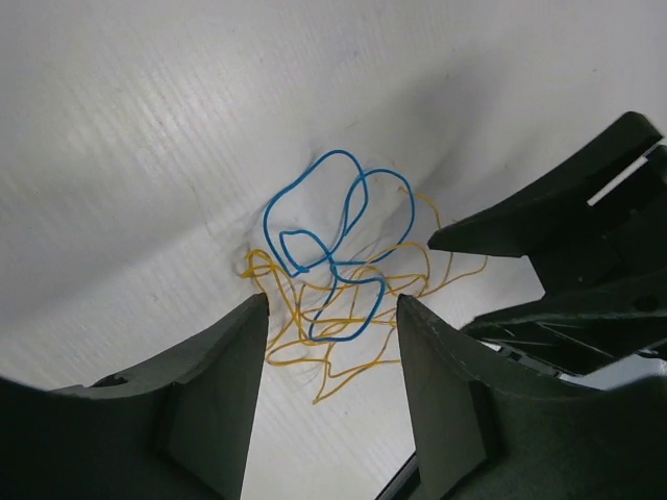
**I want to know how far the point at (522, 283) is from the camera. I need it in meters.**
0.392 m or so.

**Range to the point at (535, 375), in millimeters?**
The camera is 78 mm from the point at (535, 375).

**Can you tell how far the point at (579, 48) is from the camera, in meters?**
Estimated at 0.354 m.

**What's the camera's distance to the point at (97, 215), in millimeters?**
Somewhere near 159 mm.

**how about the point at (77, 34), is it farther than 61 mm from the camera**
Yes

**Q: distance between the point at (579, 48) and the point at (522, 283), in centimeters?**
Roughly 21.5 cm.

